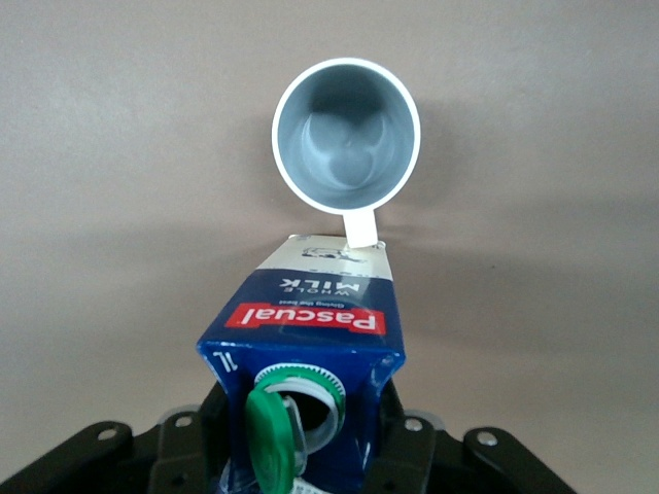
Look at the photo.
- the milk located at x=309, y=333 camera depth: 131 mm
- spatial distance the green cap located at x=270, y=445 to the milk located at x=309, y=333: 35 mm
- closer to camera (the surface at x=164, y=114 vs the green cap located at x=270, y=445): the green cap located at x=270, y=445
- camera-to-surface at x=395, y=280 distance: 334 mm
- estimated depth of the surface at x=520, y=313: 336 mm
